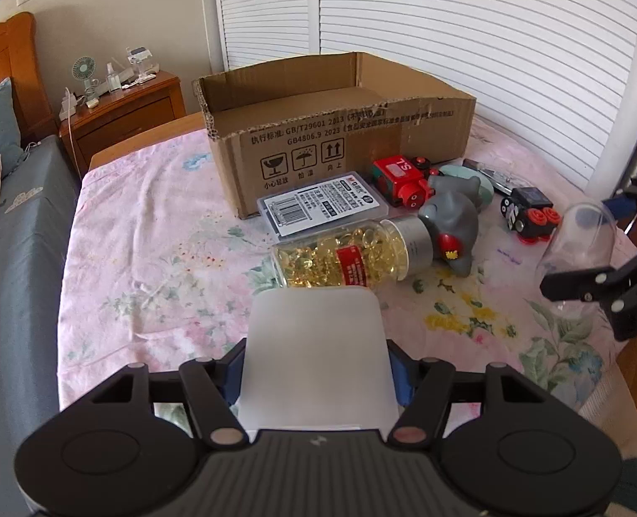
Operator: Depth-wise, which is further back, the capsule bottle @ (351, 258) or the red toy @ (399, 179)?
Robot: the red toy
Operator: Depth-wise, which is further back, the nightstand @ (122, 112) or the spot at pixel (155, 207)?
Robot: the nightstand @ (122, 112)
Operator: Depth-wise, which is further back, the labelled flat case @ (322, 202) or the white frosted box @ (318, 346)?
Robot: the labelled flat case
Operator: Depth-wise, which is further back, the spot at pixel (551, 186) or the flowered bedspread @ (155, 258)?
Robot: the spot at pixel (551, 186)
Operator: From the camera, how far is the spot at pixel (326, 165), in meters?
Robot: 0.242 m
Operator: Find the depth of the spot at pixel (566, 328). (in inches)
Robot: 6.6 in
